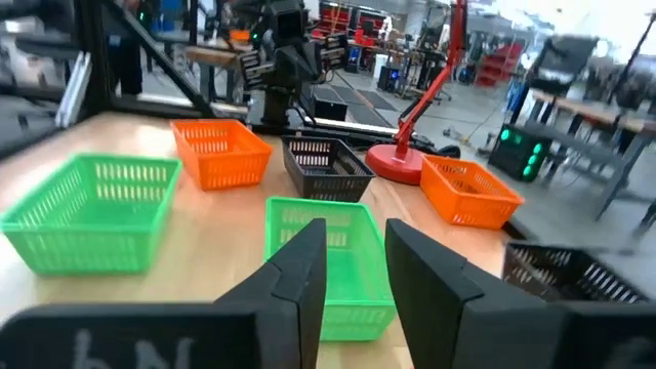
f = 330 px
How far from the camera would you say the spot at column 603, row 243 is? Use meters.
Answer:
2.145
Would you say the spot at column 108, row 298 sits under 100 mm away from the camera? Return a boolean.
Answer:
False
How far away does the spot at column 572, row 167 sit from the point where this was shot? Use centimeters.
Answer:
332.5
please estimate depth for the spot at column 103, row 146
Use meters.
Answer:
0.535
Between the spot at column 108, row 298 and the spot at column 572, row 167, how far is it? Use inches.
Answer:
159.8
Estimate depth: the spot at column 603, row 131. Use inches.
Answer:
112.6
